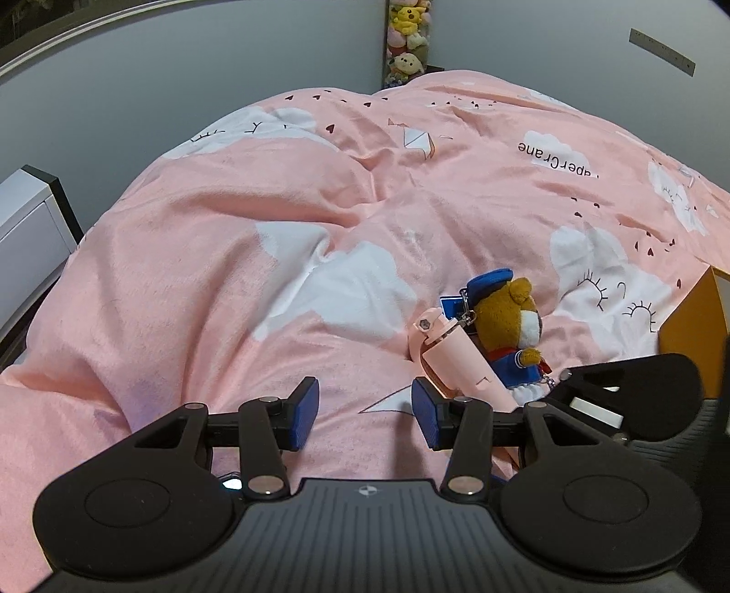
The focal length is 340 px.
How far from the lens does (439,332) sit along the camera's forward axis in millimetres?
239

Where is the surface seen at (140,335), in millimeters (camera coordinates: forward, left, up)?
(147, 116, -16)

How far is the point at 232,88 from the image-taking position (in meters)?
1.098

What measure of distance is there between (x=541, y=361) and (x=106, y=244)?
34.7 cm

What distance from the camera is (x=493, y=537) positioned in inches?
1.78

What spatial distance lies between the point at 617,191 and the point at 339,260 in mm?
553

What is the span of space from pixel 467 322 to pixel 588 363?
13.6cm

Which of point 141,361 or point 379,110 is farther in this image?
point 379,110

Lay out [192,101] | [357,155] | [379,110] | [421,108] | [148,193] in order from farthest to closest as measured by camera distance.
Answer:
[192,101] > [421,108] > [379,110] > [357,155] > [148,193]

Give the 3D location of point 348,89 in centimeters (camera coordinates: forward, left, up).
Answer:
(169.2, 10.6, 124.5)

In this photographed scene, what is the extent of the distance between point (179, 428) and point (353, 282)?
166mm

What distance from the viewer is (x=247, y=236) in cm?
21.0

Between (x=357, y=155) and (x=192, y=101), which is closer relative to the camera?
(x=357, y=155)

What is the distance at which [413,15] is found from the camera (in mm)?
1464

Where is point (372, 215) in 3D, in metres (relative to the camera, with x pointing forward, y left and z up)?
(0.327, -0.006, 0.087)

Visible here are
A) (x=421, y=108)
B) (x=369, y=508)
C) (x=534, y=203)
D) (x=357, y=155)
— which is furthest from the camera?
(x=421, y=108)

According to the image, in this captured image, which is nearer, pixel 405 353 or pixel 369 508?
pixel 369 508

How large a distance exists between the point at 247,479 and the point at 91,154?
1232mm

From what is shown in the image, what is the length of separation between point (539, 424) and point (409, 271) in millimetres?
192

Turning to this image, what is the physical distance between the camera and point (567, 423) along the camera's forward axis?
0.261 ft

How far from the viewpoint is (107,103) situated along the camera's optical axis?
0.710 m

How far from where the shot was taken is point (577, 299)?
0.325 m

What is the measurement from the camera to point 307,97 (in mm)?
413
